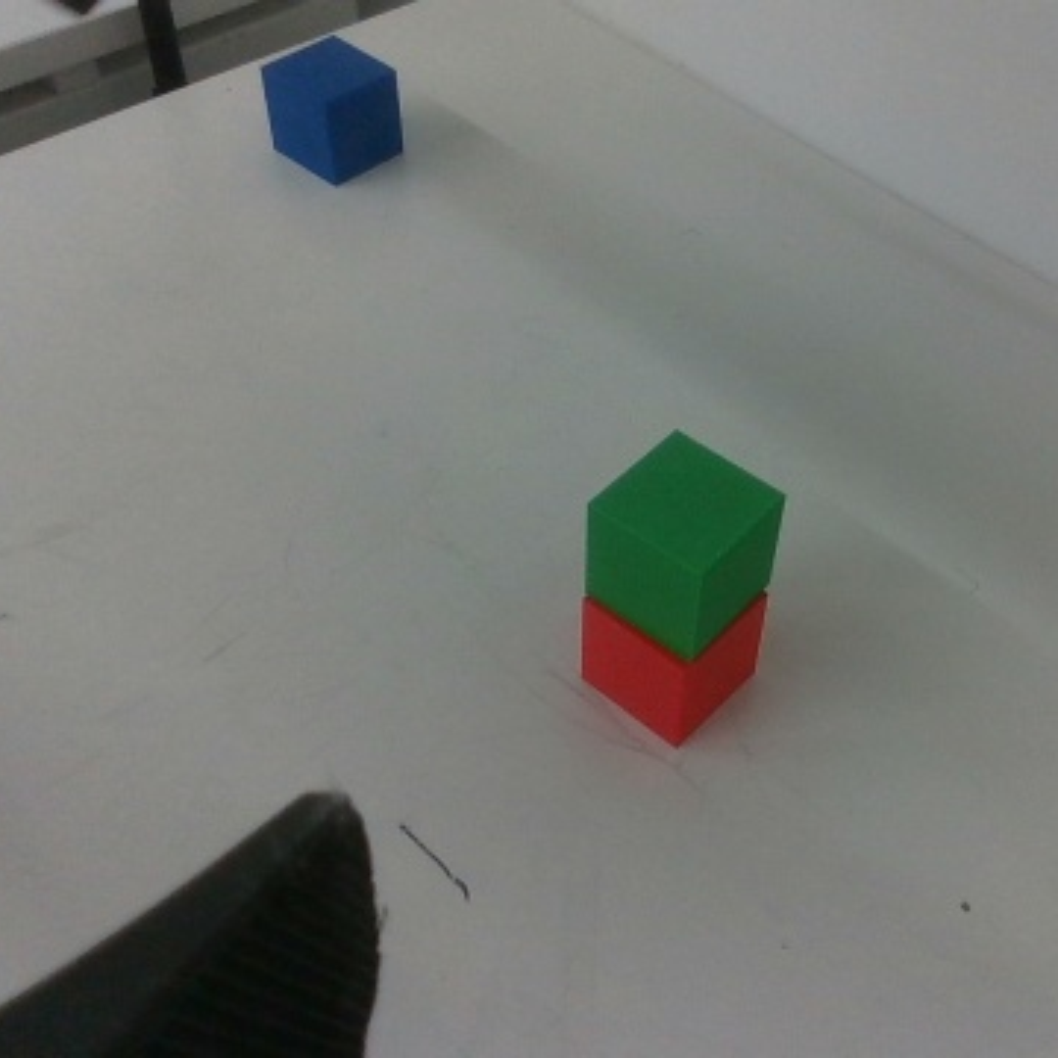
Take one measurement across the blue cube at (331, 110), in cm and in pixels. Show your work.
Actual span: about 6.8 cm
Endpoints: (272, 120), (397, 101)
Apparent span = sqrt((397 - 272)^2 + (120 - 101)^2) = 126 px
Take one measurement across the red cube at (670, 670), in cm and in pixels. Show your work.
Actual span: about 6.6 cm
Endpoints: (583, 672), (753, 669)
Apparent span = sqrt((753 - 583)^2 + (672 - 669)^2) = 170 px
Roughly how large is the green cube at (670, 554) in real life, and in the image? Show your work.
Actual span: about 6.6 cm
Endpoints: (628, 618), (731, 464)
Apparent span = sqrt((731 - 628)^2 + (618 - 464)^2) = 185 px
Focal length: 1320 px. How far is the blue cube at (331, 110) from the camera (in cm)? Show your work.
Distance = focal length * actual span / apparent span = 1320 * 6.8 / 126 = 71.2 cm
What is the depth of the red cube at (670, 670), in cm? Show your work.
Distance = focal length * actual span / apparent span = 1320 * 6.6 / 170 = 51.2 cm
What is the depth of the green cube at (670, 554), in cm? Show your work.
Distance = focal length * actual span / apparent span = 1320 * 6.6 / 185 = 47.1 cm
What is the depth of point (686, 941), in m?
0.455
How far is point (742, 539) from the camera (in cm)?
44.9
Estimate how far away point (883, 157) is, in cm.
77.7
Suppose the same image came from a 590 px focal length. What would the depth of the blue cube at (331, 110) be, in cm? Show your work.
Distance = focal length * actual span / apparent span = 590 * 6.8 / 126 = 31.8 cm
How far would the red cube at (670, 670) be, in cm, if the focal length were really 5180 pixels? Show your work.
Distance = focal length * actual span / apparent span = 5180 * 6.6 / 170 = 201.1 cm
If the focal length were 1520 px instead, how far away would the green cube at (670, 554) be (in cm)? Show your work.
Distance = focal length * actual span / apparent span = 1520 * 6.6 / 185 = 54.2 cm
